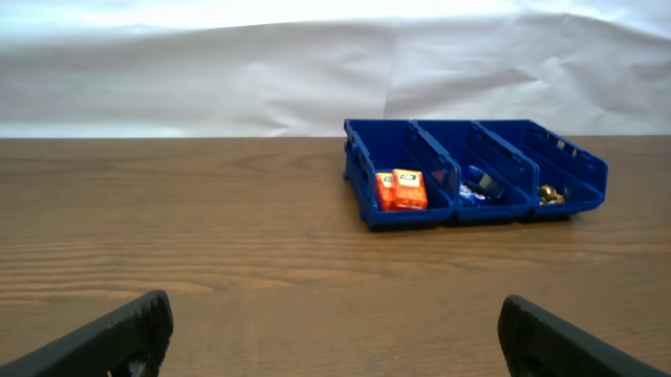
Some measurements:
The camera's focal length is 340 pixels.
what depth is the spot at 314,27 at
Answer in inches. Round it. about 20 in
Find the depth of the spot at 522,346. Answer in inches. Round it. about 3 in
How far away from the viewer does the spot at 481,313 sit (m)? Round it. about 0.31 m
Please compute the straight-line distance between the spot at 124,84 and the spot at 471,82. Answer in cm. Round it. about 58 cm
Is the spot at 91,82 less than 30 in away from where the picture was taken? yes
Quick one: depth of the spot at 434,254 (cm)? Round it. about 37 cm
